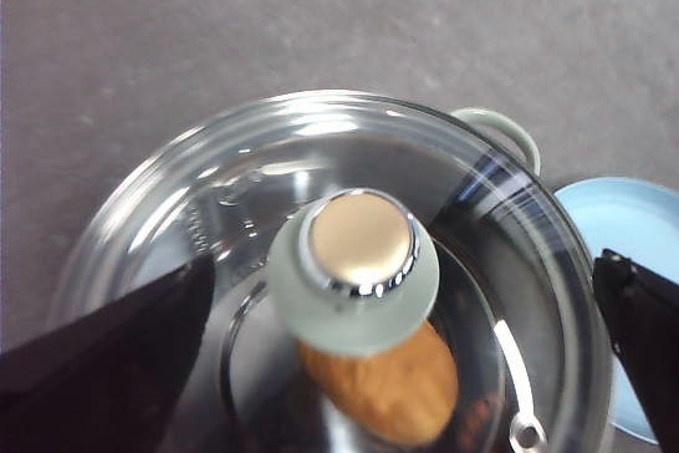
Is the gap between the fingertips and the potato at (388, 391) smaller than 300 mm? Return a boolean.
True
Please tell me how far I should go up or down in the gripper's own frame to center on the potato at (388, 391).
Down by 127 mm
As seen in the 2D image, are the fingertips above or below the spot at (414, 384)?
Above
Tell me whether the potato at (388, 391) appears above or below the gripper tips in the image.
Below
